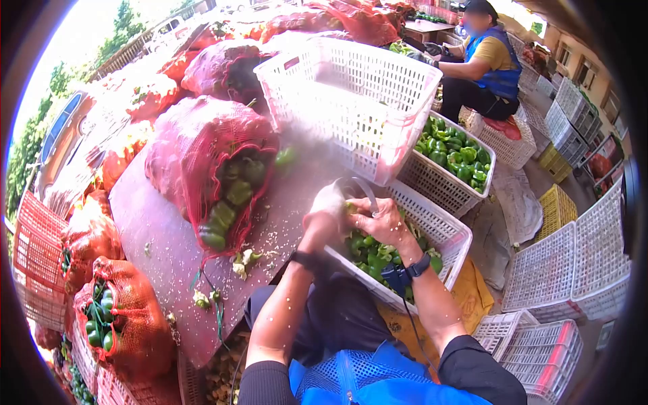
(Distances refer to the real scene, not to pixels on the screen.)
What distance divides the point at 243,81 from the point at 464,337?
1.171m

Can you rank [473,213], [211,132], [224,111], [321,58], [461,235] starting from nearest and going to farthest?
[211,132], [224,111], [461,235], [321,58], [473,213]

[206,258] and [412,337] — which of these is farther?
[412,337]

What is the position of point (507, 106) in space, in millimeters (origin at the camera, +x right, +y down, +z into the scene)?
(1109, -596, 740)

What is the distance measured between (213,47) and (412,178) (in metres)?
1.200

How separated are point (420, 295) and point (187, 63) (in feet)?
6.458

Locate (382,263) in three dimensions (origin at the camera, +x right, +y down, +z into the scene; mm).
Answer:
(211, 193, 672)

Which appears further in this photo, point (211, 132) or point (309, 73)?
point (309, 73)

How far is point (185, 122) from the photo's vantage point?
0.528 meters

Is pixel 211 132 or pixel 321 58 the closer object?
pixel 211 132

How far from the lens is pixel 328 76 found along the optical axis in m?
0.767

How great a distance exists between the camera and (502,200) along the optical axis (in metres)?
0.875

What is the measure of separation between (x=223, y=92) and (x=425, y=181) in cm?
102.2

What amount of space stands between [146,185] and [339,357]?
1087mm

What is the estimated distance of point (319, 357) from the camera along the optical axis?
41.6 centimetres

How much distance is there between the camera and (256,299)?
461mm

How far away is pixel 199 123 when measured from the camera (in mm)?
494

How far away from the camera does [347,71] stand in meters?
0.694

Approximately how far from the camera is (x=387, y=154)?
507mm

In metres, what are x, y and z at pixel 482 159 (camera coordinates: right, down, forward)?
(0.743, -0.219, 0.725)

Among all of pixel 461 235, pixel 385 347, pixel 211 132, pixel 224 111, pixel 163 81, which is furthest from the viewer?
pixel 163 81

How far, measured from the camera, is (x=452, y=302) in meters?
0.327

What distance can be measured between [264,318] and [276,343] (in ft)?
0.165
